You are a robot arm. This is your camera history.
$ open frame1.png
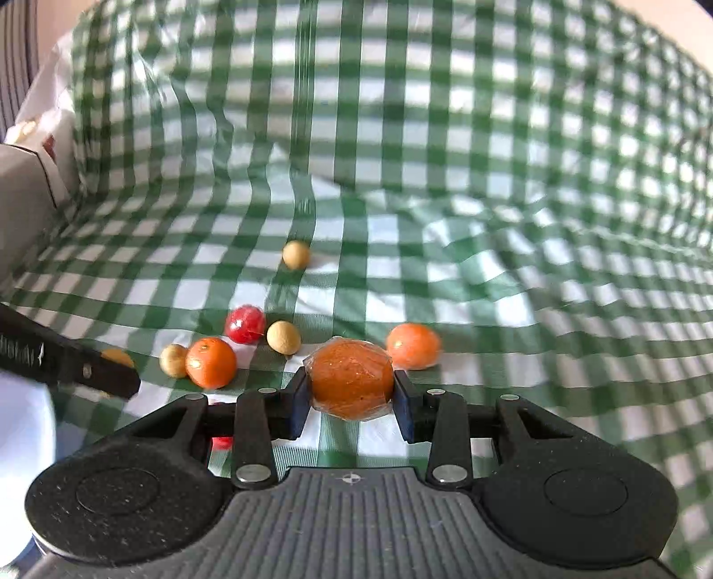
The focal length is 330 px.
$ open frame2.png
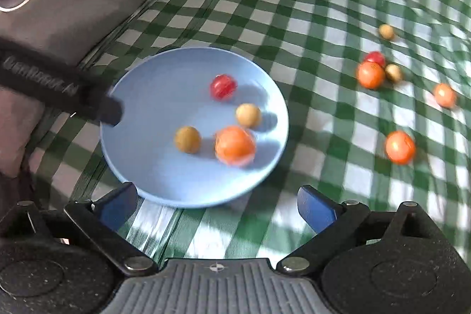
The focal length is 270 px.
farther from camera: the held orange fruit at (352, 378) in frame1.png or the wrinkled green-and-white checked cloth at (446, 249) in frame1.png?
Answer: The wrinkled green-and-white checked cloth is the farther one.
